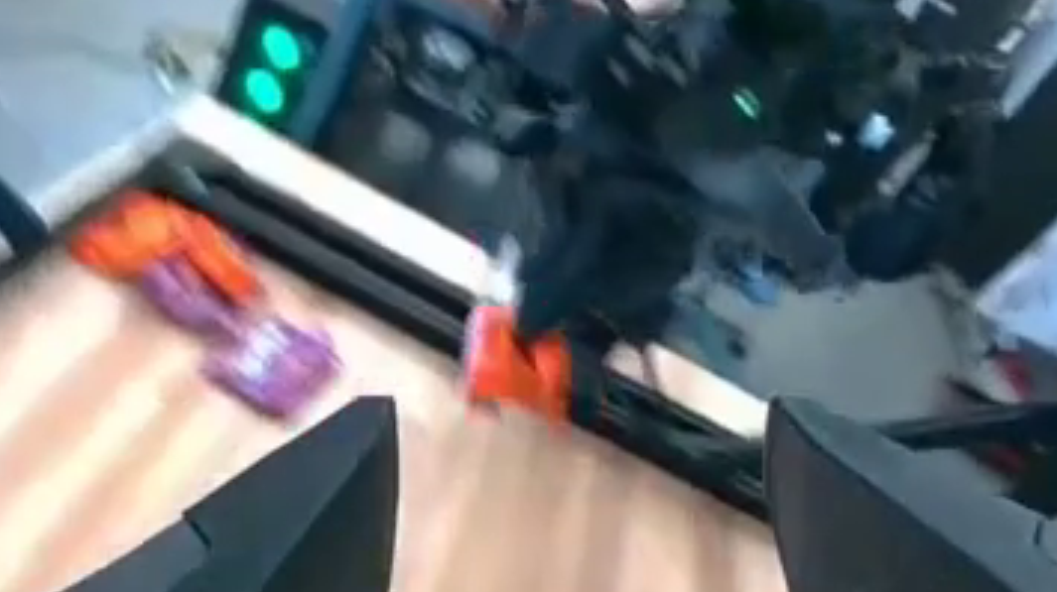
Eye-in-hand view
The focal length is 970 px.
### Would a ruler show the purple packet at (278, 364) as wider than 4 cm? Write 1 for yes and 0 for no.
1

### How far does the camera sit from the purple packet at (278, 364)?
65.8 cm

